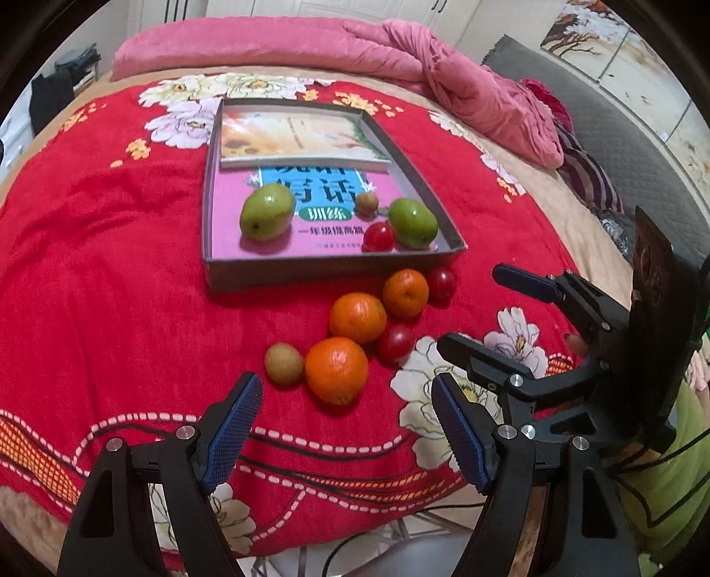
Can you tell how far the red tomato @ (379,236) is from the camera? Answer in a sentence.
That's 22.1 cm.
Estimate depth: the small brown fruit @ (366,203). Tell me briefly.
Estimated at 24.9 cm.
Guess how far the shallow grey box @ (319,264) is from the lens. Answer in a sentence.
It's 19.0 cm away.
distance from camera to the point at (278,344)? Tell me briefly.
17.2 cm or so.
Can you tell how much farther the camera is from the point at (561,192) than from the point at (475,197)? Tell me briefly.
Estimated 28.5 cm.
